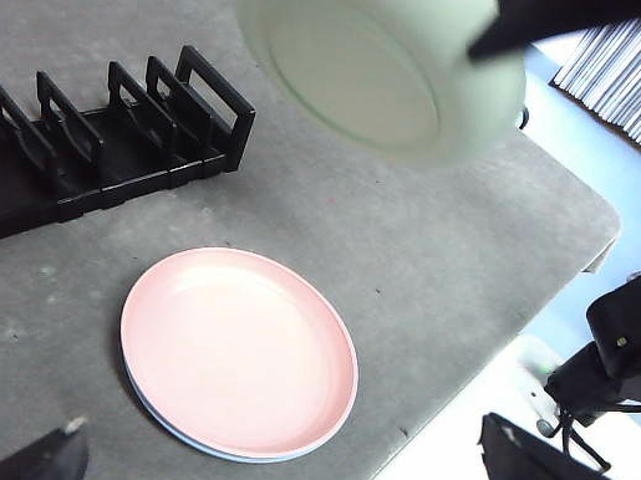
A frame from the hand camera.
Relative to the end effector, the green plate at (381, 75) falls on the right.
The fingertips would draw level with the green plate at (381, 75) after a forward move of 0.262m.
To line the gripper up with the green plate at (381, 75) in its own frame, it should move 0.056m to the right and 0.077m up.
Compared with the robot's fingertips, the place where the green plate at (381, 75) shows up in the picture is higher.
